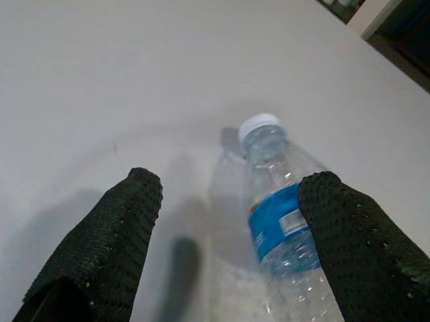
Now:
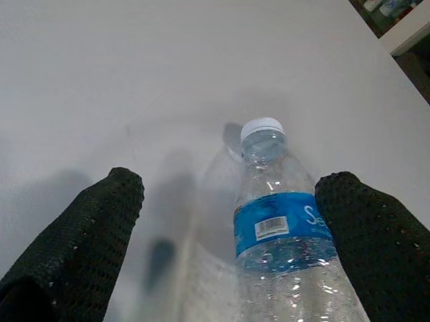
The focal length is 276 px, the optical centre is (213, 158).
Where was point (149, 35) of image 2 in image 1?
[127, 54]
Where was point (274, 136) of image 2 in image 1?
[273, 131]
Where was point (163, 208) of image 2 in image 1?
[173, 225]
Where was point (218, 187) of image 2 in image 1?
[224, 193]
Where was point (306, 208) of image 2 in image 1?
hidden
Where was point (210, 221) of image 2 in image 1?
[223, 229]
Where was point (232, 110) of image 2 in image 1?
[223, 114]
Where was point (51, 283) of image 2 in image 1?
on the gripper
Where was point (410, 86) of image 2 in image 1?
[388, 65]
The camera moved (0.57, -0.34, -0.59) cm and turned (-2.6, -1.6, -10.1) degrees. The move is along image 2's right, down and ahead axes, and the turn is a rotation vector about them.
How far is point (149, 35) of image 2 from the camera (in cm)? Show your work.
In image 1: (127, 54)
Lens distortion: small
With the camera's turn undone = (127, 54) rotated by (2.6, 1.6, 10.1) degrees = (155, 27)
Parallax in y = 27 − 35 = -8 px, too small to triangulate
Depth ≈ 21.9 cm
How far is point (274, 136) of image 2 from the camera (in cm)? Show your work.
In image 1: (273, 131)
Lens distortion: small
With the camera's turn undone = (273, 131) rotated by (2.6, 1.6, 10.1) degrees = (286, 130)
Parallax in x = 286 − 274 = 12 px
Pixels from centre = 286 − 213 = 73 px
Depth = (focal length × move right − pixels from centre × move ahead) / parallax = (276 × 0.57 − 73 × (-0.59)) / 12 = (157.32 − (-43.07)) / 12 = 200.39 / 12 = 16.7 cm
